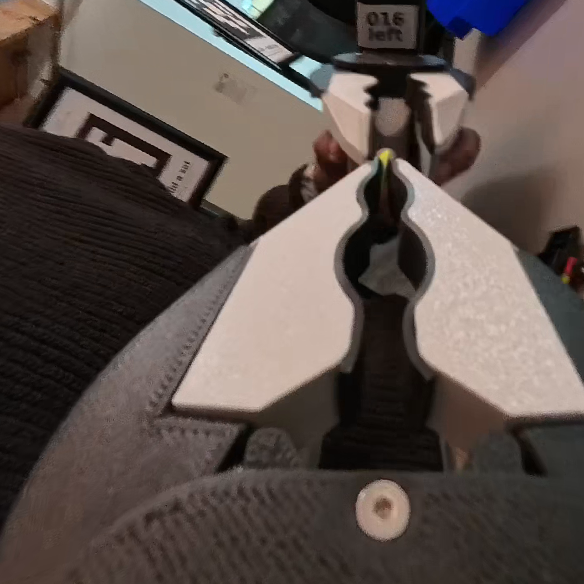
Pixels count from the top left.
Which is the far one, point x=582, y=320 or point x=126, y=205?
Point x=126, y=205.
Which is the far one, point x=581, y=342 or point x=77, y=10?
Point x=77, y=10.
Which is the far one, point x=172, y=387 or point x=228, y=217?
Point x=228, y=217.
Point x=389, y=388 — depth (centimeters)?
22.6 centimeters.
